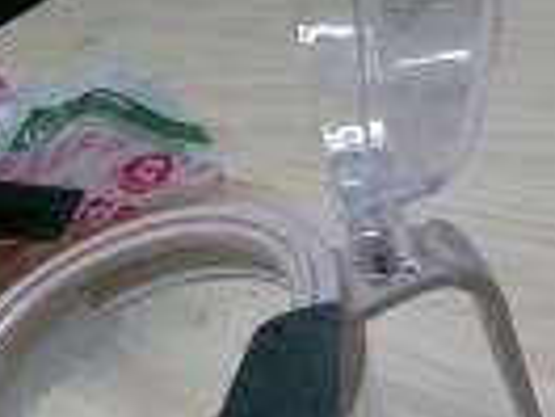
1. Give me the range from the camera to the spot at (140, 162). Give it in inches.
14.8 inches
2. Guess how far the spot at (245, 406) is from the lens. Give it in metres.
0.081 metres
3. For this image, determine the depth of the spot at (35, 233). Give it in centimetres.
35.2 centimetres
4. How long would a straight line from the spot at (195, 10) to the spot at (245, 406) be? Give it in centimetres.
52.5 centimetres
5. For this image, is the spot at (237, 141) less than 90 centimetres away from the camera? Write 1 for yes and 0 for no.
1
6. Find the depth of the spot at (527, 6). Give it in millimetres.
448 millimetres
